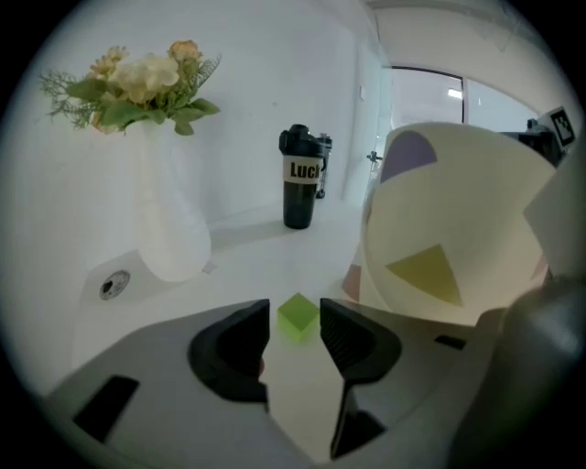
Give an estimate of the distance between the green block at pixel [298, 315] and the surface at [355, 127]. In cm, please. 103.5 cm
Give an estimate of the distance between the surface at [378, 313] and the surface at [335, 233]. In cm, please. 26.5 cm
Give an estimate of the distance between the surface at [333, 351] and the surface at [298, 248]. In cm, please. 18.9 cm
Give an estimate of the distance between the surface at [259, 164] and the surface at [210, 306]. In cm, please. 36.1 cm
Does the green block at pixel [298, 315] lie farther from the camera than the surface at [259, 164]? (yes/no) no
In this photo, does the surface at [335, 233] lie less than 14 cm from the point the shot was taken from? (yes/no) no
